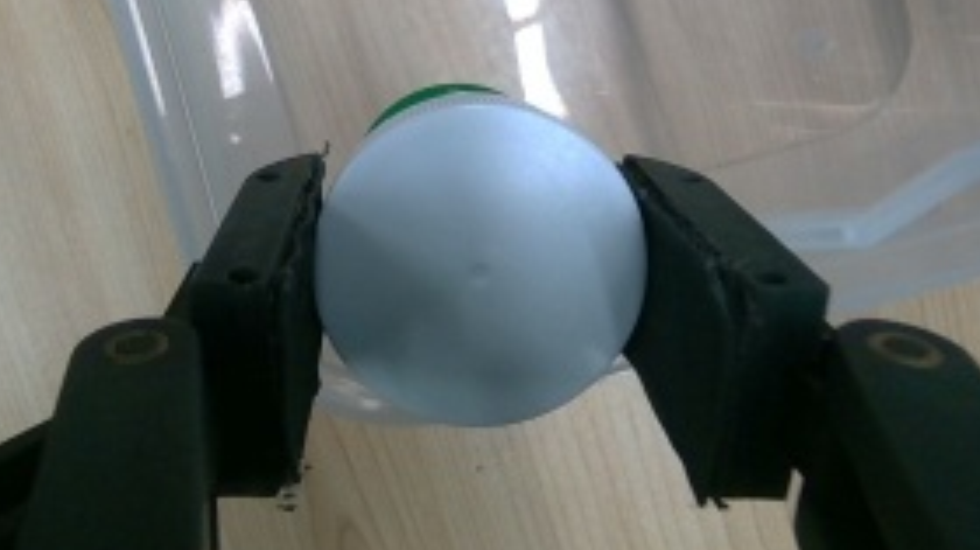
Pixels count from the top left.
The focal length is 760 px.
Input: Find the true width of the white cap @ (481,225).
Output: 1.5 inches
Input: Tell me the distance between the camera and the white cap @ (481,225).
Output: 3.3 inches
